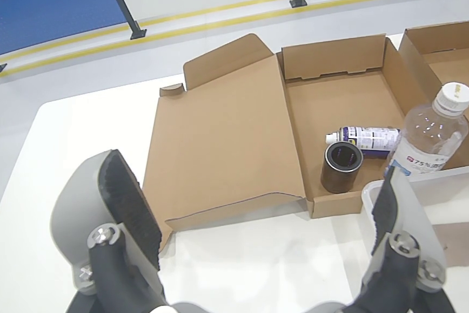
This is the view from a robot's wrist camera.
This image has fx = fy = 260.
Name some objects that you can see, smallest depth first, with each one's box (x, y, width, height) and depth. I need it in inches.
- black cylindrical container: [320, 142, 43, 51], 14.6 in
- open cardboard box: [143, 35, 284, 210], 17.1 in

